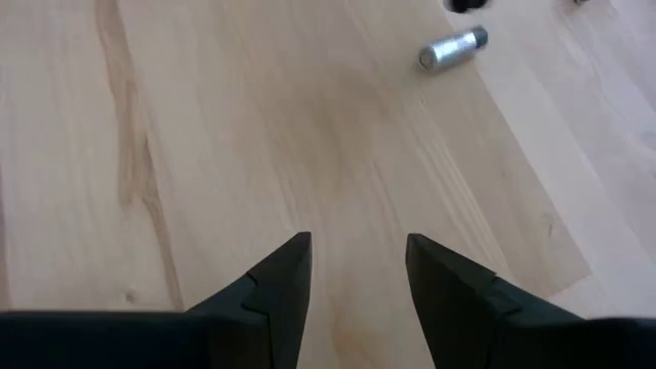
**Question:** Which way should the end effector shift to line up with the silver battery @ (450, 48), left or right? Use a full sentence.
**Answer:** In the photo, the silver battery @ (450, 48) is found to the right of the gripper.

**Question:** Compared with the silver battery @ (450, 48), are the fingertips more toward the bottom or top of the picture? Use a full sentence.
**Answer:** The fingertips are nearer the bottom of the picture than the silver battery @ (450, 48).

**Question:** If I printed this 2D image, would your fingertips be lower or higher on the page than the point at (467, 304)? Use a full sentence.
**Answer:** In the 2D image, the fingertips appear higher than the point at (467, 304).

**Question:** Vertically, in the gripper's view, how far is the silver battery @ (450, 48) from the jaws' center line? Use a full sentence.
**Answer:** In the end effector frame, the vertical misalignment between the approach axis and the silver battery @ (450, 48) is 63 mm up.

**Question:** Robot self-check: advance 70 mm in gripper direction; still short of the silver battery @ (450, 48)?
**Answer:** yes

